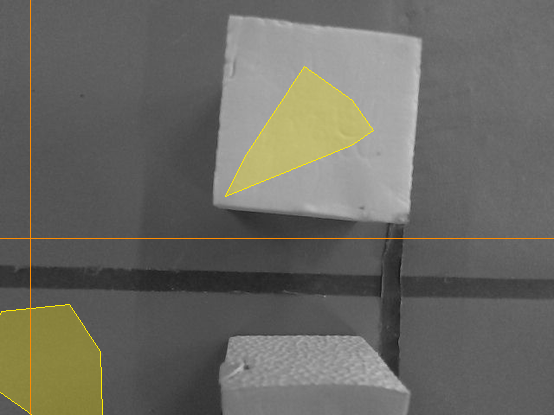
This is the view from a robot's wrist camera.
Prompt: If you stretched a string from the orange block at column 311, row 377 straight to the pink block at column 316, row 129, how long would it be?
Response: 80 millimetres

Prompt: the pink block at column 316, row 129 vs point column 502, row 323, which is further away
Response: Point column 502, row 323

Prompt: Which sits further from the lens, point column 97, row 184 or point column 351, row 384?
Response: Point column 97, row 184

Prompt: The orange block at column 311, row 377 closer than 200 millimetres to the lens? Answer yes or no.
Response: Yes

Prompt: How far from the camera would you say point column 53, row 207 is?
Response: 174 millimetres

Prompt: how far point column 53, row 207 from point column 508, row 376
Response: 221 millimetres

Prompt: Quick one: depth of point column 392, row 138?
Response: 128 millimetres

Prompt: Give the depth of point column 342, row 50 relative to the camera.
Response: 127 millimetres

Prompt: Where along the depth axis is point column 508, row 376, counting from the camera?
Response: 189 millimetres

